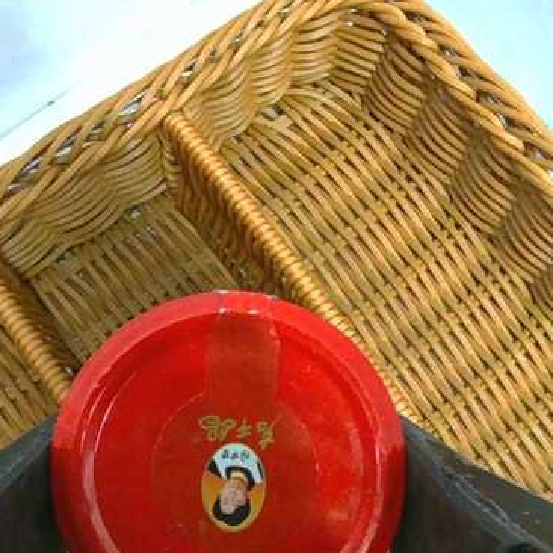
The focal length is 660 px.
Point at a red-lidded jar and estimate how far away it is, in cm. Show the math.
Location: (228, 440)
Edge pixels: (53, 470), (404, 470)
Apparent size = 404 - 53 = 351 px
Physical size ≈ 6.4 cm
Depth = focal length · physical size / apparent size = 660 · 6.4 / 351 = 12.0 cm
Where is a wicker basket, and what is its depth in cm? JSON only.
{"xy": [322, 168], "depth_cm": 29.0}
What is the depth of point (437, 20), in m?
0.244
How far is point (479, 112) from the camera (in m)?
0.239
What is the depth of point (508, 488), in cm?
9.8
